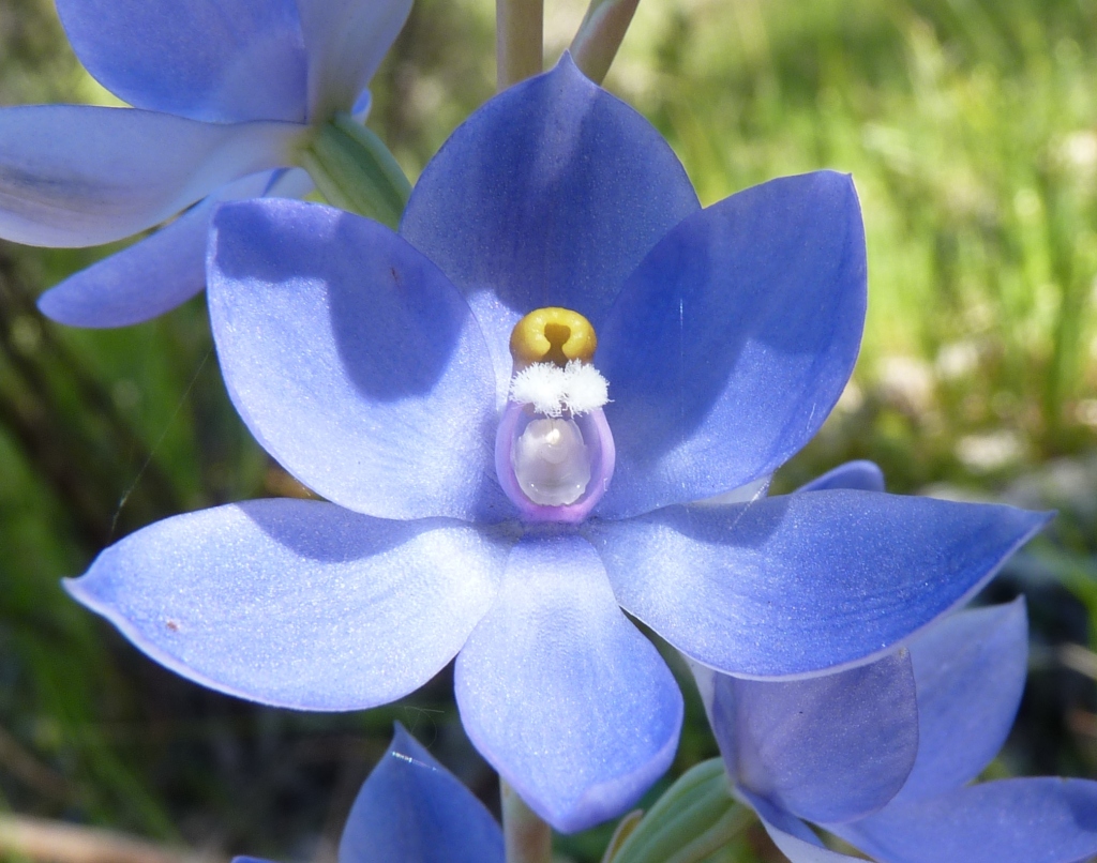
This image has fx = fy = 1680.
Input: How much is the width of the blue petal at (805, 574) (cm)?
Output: 0.6 cm
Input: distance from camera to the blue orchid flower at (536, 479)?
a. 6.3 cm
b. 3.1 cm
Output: a.
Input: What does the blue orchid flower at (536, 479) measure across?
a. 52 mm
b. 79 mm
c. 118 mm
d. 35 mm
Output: d.
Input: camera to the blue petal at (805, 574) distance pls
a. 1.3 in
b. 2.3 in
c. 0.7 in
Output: b.
